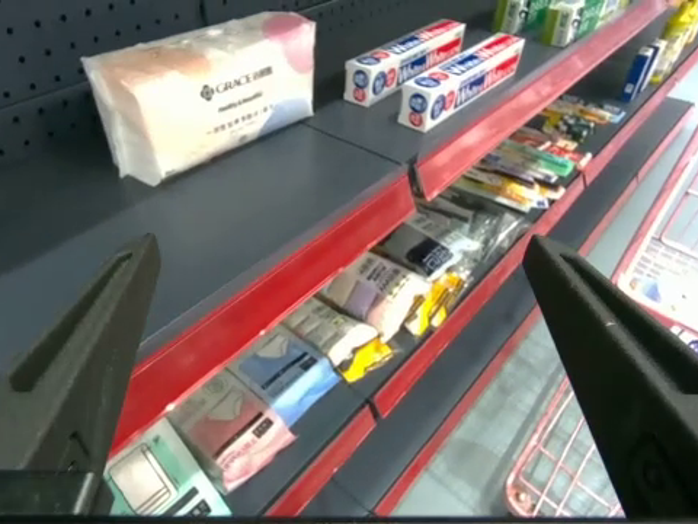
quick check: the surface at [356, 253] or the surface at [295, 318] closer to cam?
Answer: The surface at [356, 253]
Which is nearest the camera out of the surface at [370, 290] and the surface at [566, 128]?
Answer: The surface at [370, 290]
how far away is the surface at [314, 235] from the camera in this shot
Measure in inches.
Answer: Around 15.1 inches
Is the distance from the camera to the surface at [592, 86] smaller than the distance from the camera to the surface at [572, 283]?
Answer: No
